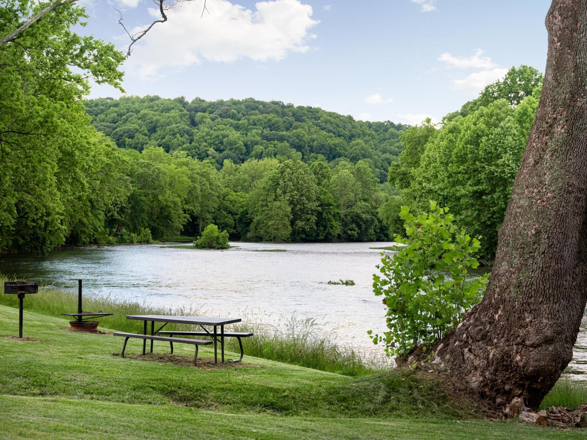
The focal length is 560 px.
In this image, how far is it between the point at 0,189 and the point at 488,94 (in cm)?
4332

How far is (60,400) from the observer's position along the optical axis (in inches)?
219

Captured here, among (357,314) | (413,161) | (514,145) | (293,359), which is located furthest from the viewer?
(413,161)

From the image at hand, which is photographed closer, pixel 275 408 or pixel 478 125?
pixel 275 408

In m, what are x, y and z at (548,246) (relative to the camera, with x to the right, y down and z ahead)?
(3.16, 0.33, 6.92)

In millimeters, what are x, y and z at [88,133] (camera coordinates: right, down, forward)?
(-15356, -6474, 41875)

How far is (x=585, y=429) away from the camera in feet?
20.2

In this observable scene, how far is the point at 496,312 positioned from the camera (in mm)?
7070

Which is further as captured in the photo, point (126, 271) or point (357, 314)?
point (126, 271)

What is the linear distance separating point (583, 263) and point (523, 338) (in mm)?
1282

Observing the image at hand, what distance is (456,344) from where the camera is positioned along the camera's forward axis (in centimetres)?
744

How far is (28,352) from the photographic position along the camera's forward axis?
811 cm

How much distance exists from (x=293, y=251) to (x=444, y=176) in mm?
35755

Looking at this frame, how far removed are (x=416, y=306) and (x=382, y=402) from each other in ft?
5.76

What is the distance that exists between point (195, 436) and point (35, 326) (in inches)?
323

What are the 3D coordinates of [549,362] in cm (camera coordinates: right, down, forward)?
(306, 170, 667)

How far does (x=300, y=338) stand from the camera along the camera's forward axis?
47.7ft

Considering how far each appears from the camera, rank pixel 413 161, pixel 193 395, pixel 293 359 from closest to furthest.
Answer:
pixel 193 395
pixel 293 359
pixel 413 161

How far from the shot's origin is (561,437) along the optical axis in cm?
564

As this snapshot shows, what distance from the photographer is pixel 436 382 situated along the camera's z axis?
711cm

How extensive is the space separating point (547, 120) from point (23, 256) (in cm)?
4467

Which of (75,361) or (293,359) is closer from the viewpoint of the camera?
(75,361)

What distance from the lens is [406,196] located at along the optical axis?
181 ft
